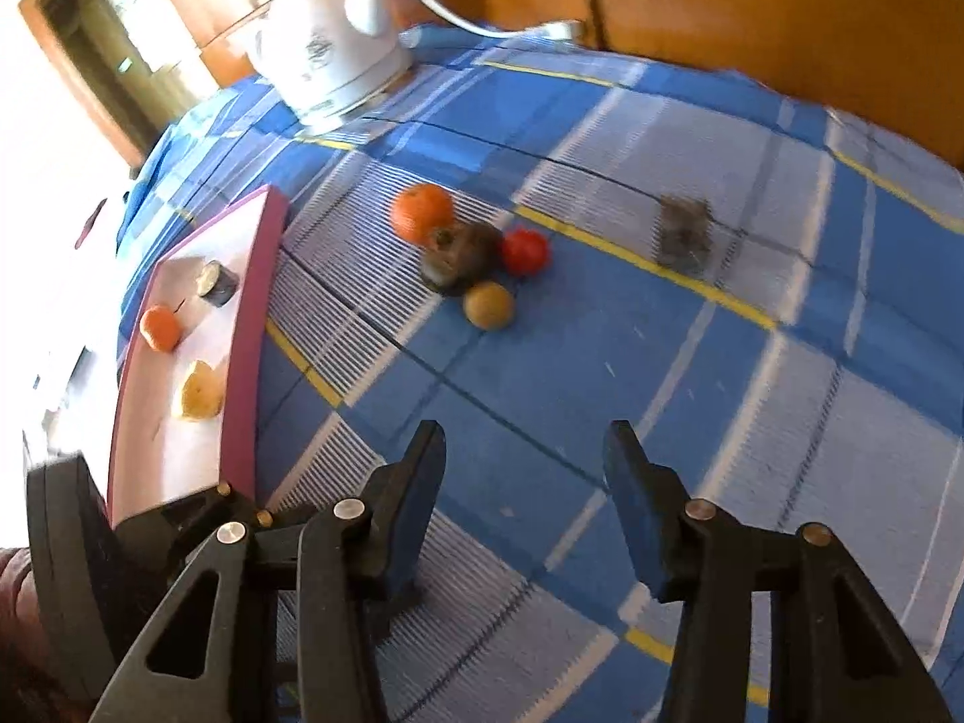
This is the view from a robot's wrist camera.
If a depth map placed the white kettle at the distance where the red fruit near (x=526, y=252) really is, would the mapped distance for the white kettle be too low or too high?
too low

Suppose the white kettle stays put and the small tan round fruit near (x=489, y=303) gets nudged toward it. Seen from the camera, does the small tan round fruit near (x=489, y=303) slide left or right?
left

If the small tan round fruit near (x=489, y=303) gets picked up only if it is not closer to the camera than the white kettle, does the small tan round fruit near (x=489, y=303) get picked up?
no

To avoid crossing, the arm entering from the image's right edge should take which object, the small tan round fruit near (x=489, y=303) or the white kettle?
the small tan round fruit

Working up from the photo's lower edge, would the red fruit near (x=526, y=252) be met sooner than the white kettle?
yes

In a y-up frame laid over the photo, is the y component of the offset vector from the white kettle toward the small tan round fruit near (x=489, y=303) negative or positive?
negative

